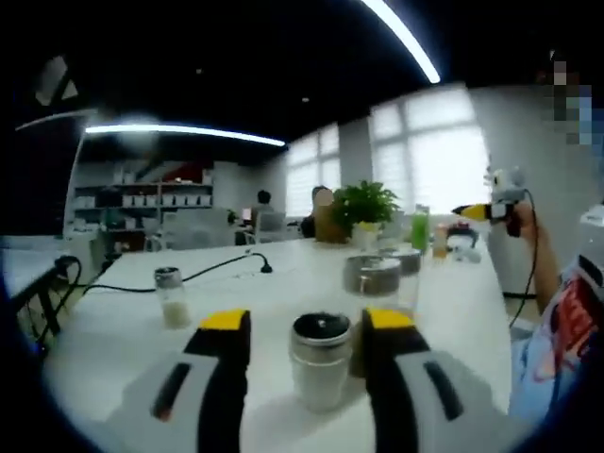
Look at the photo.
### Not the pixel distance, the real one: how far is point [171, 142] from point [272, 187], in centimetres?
299.9 cm

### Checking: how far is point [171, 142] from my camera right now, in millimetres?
3803 mm

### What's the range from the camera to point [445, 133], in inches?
72.4 in

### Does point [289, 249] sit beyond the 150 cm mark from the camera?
no

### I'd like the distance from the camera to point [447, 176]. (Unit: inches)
75.2 in

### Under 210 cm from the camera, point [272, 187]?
no

